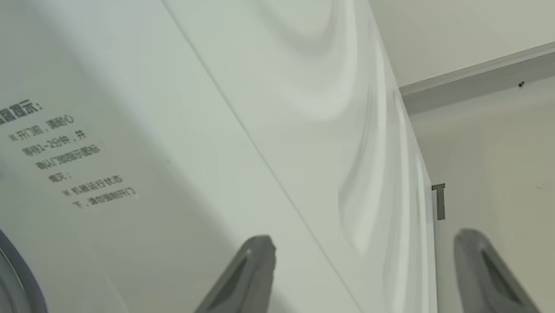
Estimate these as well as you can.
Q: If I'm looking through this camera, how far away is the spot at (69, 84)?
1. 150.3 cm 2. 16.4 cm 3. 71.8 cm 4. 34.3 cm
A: 2
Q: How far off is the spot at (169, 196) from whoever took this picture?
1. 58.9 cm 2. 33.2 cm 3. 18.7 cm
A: 3
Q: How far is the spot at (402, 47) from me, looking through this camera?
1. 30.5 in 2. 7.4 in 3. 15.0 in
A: 1
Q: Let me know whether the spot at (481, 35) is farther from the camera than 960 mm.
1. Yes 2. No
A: 2
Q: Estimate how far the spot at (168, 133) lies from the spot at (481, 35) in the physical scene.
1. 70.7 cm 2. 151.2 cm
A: 1
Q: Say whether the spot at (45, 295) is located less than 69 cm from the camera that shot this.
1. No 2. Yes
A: 2
